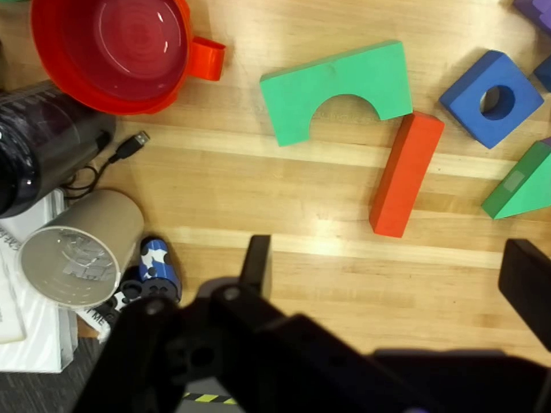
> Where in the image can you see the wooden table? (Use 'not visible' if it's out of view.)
x=219, y=172
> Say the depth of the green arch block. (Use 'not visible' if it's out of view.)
17.0 inches
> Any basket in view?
no
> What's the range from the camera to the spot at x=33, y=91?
15.8 inches
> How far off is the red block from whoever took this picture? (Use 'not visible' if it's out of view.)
18.4 inches
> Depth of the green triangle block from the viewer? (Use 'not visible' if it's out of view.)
18.7 inches
